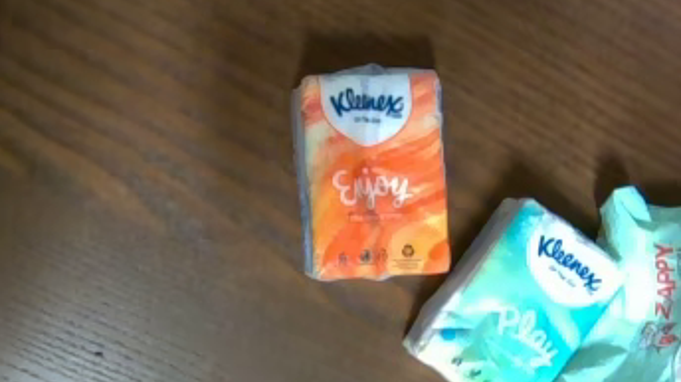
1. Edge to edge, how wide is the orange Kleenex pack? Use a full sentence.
A grasp on the orange Kleenex pack requires a jaw opening of about 5.3 cm.
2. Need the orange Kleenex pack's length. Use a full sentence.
Along its longest axis, the orange Kleenex pack measures 7.5 cm.
